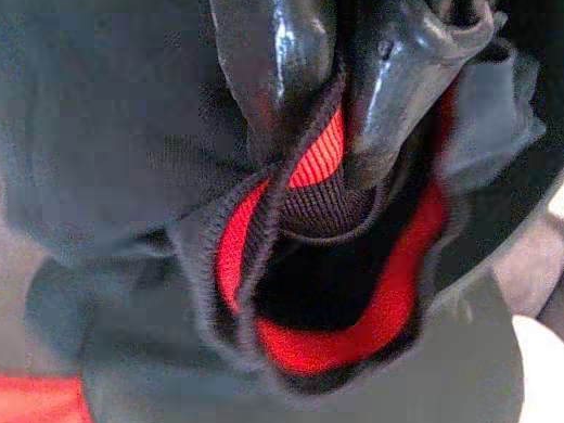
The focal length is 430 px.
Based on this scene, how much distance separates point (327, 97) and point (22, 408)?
56.6 cm

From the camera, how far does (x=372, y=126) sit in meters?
0.065

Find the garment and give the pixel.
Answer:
[98,127]

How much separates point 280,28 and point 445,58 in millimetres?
23

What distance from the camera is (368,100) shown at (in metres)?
0.062

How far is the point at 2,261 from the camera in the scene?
475mm

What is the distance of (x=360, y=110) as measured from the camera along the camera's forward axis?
63 mm

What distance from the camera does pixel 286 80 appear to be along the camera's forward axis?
0.192ft

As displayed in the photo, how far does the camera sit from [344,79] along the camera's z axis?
0.061 metres

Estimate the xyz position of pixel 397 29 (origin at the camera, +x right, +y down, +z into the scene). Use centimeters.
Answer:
(1.5, -2.4, 5.6)

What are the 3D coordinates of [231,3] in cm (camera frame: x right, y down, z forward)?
(-0.7, -2.7, 5.6)

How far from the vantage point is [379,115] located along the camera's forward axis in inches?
2.49

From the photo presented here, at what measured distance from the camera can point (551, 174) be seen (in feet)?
0.838
